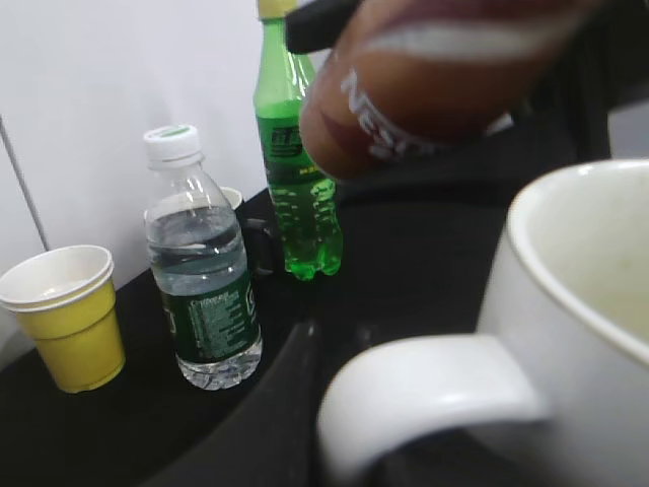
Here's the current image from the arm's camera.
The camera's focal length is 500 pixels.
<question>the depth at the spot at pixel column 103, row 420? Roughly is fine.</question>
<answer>13in</answer>
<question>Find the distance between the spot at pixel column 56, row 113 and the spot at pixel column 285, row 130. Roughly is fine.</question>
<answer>7in</answer>
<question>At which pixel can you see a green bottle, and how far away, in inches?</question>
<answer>column 295, row 172, 16in</answer>
